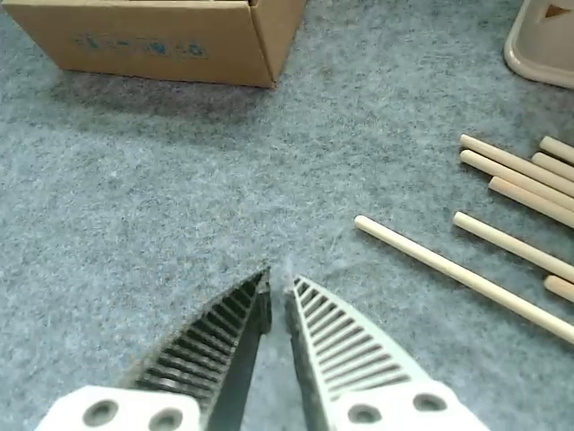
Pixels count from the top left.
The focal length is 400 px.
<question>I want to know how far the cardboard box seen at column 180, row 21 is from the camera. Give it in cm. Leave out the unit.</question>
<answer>18.9</answer>
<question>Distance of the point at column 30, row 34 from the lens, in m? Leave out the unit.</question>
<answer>0.224</answer>
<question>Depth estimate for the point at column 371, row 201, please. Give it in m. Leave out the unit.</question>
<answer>0.179</answer>
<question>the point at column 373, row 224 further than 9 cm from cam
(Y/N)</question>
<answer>Y.</answer>
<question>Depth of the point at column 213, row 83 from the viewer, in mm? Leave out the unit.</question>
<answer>225</answer>
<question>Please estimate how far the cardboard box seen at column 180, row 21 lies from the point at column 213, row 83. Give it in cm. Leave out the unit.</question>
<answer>4.1</answer>
